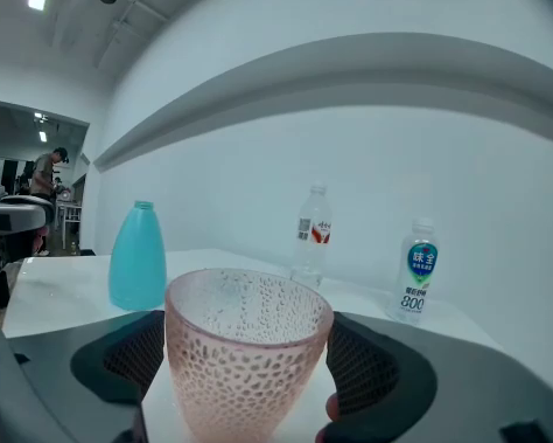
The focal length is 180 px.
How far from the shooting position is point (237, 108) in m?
0.767

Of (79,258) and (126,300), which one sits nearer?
(126,300)

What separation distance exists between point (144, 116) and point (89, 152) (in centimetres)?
209.7

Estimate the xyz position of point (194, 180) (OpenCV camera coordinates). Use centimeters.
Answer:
(-43.0, -22.2, 85.2)

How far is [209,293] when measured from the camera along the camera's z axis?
0.300 ft

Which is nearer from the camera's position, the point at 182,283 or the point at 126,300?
the point at 182,283

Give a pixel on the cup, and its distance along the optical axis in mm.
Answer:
[246, 352], 46 mm

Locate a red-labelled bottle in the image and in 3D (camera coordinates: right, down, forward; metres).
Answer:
(312,237), at (0.071, 0.032, 0.352)

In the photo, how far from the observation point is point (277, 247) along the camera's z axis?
637 millimetres

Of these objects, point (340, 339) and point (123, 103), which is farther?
point (123, 103)

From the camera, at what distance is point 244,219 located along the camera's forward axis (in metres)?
0.704

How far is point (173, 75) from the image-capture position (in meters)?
0.798

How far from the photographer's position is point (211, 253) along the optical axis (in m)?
0.577

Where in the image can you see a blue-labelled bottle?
[417,270]

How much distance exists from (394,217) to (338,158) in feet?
0.829

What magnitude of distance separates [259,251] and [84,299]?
558 mm

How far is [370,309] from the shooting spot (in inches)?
12.14

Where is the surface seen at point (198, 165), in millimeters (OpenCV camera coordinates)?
(-402, -303, 849)

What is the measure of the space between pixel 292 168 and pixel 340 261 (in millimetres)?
355

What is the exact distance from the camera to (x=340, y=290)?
1.329 feet
